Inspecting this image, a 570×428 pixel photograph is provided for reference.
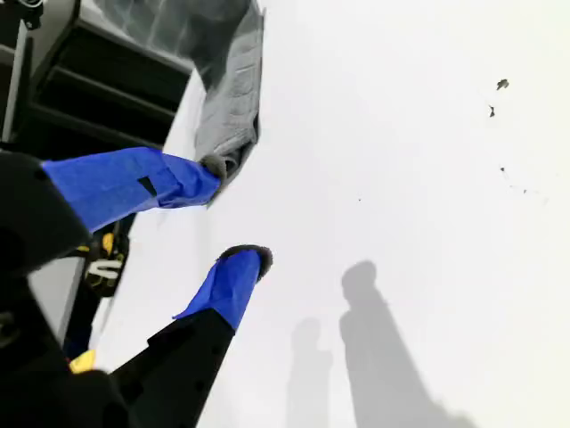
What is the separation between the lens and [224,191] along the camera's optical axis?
12.65 inches

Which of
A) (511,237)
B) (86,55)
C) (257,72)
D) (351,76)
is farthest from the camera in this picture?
(86,55)

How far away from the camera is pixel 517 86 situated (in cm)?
11.8

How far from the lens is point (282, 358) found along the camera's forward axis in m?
0.187

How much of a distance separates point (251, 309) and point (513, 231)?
15.3 centimetres

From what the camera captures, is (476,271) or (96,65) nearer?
(476,271)

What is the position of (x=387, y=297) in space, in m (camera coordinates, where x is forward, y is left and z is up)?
(0.140, -0.035, -0.029)

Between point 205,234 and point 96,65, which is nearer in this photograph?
point 205,234

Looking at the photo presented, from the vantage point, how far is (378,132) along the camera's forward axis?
0.169 metres

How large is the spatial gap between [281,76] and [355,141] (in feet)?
0.411

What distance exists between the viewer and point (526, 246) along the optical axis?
0.339 feet

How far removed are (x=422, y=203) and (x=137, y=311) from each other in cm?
40.1

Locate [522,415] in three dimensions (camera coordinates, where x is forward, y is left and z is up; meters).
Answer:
(0.093, -0.055, -0.047)

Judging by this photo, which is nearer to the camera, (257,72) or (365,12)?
(365,12)

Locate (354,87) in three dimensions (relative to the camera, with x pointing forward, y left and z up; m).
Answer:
(0.195, -0.032, 0.061)

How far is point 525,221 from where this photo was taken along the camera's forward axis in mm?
105

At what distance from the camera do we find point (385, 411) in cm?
12.8

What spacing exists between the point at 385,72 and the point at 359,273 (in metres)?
0.088

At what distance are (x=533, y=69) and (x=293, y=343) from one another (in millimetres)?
138

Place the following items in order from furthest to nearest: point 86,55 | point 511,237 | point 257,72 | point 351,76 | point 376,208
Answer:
point 86,55 → point 257,72 → point 351,76 → point 376,208 → point 511,237

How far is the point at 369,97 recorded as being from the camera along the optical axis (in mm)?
181

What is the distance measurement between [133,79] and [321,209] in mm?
2199

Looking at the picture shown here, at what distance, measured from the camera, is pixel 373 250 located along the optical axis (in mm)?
153
